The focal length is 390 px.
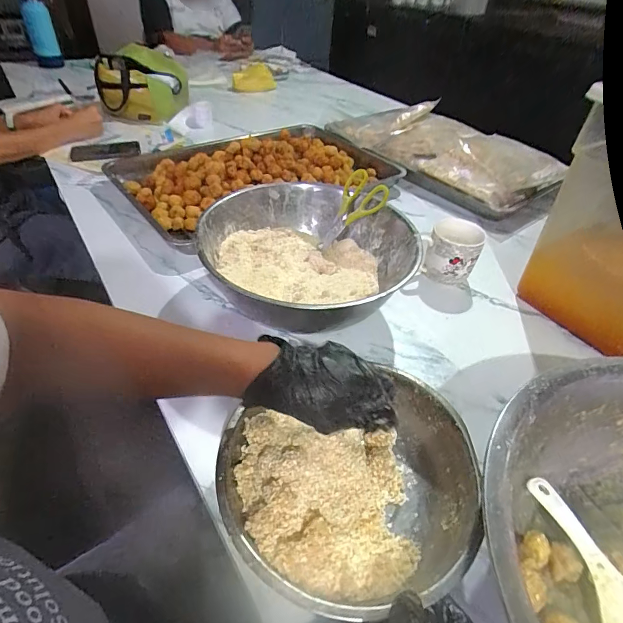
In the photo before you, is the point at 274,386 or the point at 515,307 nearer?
the point at 274,386

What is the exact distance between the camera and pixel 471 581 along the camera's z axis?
0.363 meters

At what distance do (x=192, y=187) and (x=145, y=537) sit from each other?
2.056ft

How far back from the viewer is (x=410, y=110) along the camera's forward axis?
3.541 feet

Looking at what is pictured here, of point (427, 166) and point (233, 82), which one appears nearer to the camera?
point (427, 166)

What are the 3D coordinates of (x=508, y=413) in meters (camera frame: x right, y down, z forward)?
(0.174, 0.090, 0.346)

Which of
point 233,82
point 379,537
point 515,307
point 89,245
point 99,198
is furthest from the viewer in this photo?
point 233,82

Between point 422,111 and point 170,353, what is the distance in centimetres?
105.7

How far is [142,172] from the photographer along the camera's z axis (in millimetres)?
894

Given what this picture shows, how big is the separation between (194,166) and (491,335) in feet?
2.296

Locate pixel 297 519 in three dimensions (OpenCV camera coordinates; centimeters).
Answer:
(-1.2, 17.8, 33.7)

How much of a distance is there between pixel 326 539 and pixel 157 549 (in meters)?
0.217

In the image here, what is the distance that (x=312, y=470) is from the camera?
37.1 cm

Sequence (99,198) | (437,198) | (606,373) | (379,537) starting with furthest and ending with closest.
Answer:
(437,198) → (99,198) → (606,373) → (379,537)

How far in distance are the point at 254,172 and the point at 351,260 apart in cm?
33.9

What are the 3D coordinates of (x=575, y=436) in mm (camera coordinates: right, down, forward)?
(291, 138, 432)

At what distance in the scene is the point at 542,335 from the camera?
2.014 feet

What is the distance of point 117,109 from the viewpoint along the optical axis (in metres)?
1.230

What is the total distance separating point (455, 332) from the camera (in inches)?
23.93

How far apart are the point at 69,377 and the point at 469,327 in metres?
0.541

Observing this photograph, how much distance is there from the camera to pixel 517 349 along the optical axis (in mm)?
585

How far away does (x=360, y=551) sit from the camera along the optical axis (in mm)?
337
